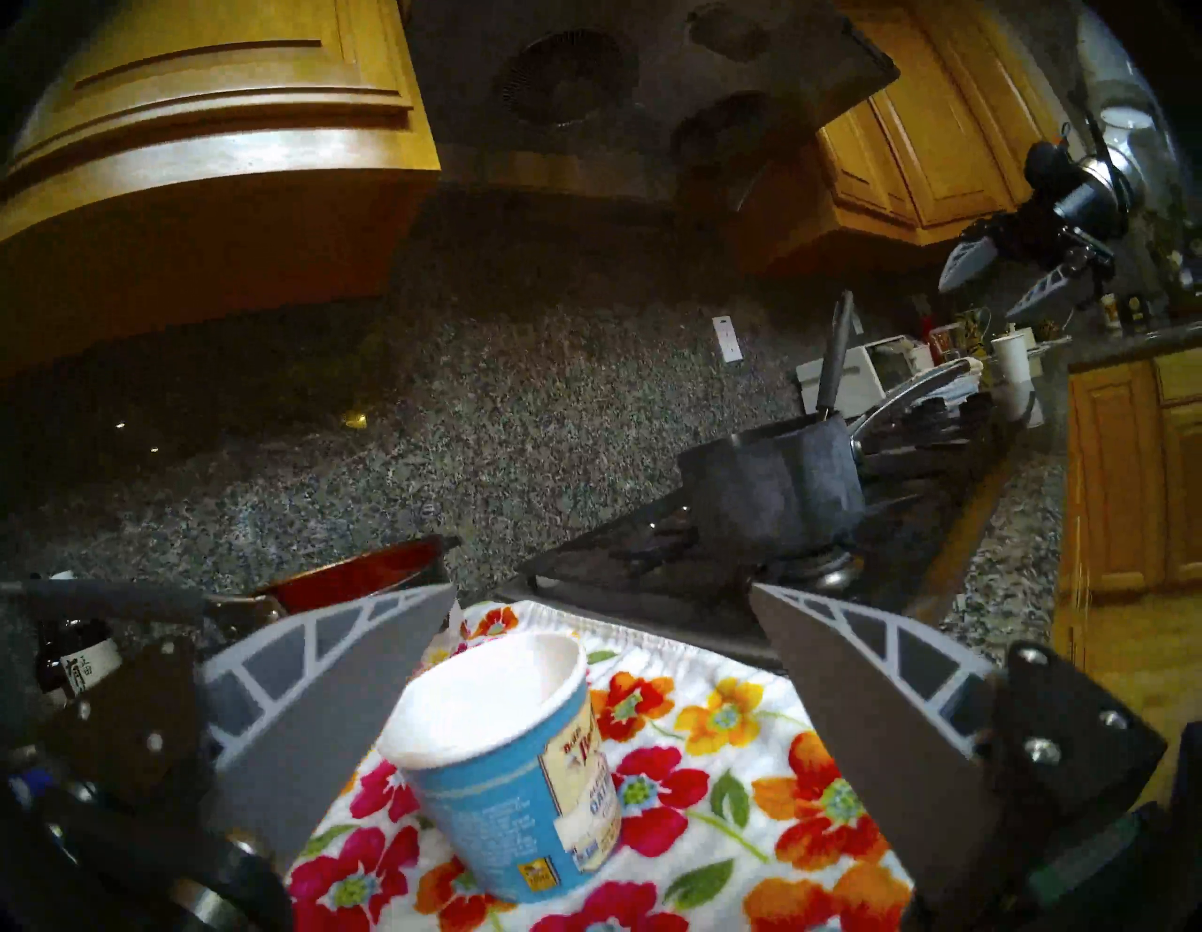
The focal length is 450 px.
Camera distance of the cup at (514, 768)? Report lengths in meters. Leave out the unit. 0.143
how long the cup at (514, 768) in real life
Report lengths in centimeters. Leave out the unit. 11.0
